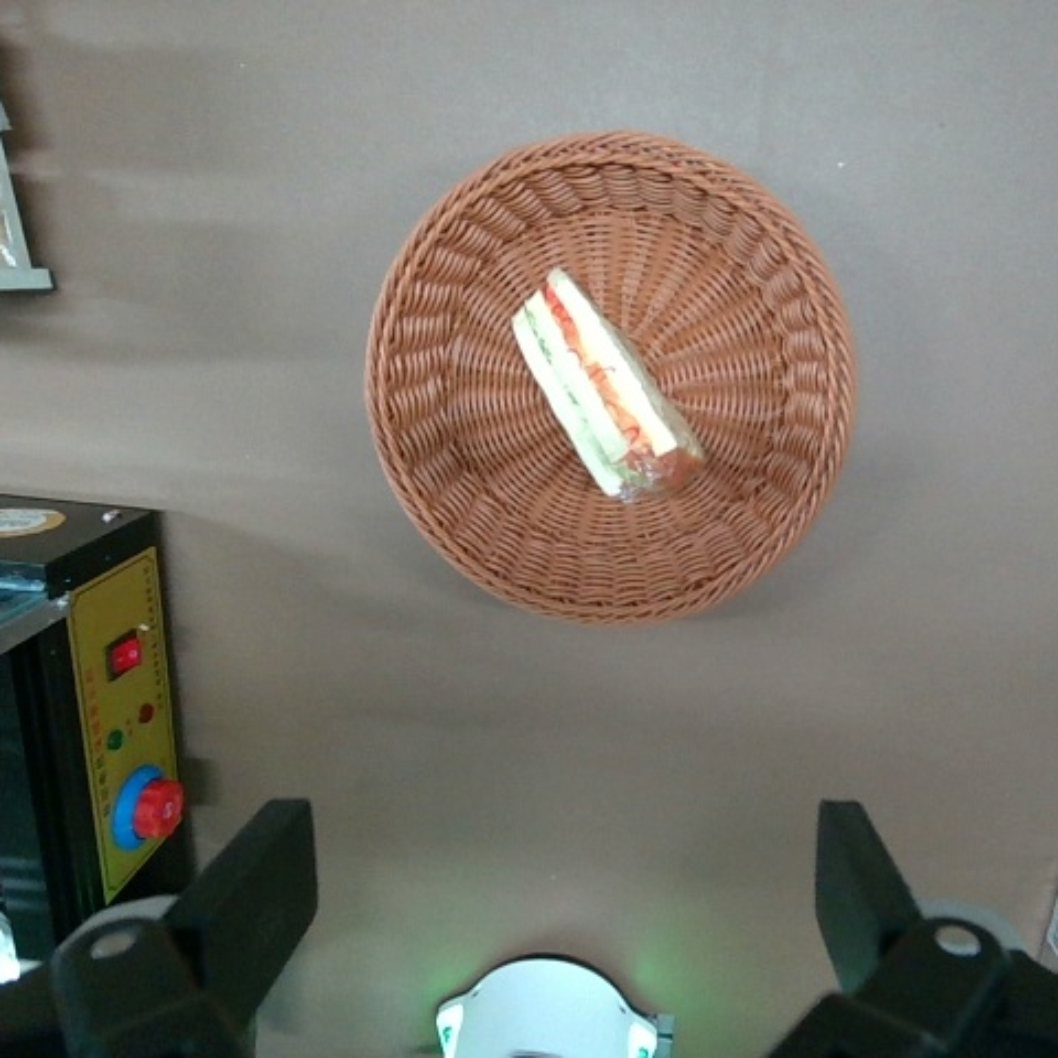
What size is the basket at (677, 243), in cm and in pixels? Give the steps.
Real span ≈ 29.1 cm
Edge pixels: (366, 378), (854, 378)
Span in pixels = 854 - 366 = 488 px
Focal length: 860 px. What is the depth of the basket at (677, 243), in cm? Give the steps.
Distance = focal length · real span / span in pixels = 860 · 29.1 / 488 = 51.3 cm
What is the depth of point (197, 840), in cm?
69.5
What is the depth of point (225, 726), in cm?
66.0
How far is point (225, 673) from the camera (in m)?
0.65
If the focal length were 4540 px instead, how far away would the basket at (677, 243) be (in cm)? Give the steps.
Distance = focal length · real span / span in pixels = 4540 · 29.1 / 488 = 270.7 cm
